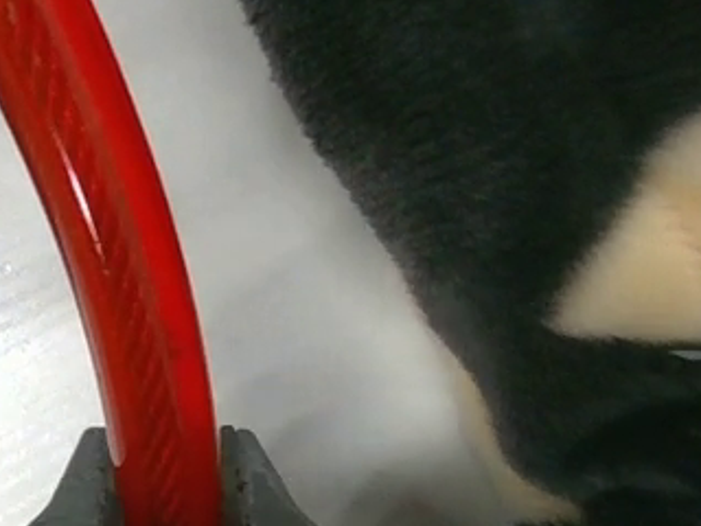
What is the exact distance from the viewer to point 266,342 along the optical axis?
0.560ft

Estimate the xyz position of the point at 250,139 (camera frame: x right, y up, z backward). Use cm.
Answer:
(-1.9, 2.3, -17.6)

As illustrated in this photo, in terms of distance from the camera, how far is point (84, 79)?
97mm

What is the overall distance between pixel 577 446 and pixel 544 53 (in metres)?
0.05

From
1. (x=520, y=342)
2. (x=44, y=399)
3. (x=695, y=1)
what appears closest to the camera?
(x=695, y=1)

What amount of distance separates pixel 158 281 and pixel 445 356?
8.1 centimetres

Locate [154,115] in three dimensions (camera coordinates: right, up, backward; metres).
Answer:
(-0.036, 0.027, -0.172)

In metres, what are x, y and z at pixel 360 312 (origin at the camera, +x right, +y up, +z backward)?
(0.001, -0.009, -0.175)

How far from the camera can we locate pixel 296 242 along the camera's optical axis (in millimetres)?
175

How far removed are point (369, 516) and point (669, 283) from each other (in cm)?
8.4

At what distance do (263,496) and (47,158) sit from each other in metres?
0.05

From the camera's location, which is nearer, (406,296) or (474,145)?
(474,145)

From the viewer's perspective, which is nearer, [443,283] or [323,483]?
[443,283]

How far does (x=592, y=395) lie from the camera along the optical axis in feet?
0.38

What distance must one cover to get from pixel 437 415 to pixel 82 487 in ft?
0.27

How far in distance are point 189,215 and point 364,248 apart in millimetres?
33

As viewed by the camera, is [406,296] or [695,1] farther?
[406,296]

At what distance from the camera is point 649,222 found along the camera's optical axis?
0.338 feet

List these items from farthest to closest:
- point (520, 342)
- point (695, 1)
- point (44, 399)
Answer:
point (44, 399)
point (520, 342)
point (695, 1)

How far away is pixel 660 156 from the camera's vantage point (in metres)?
0.10

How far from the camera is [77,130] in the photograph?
0.10 meters

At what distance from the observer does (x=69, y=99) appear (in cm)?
9.6

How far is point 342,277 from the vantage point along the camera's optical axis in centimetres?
17.6
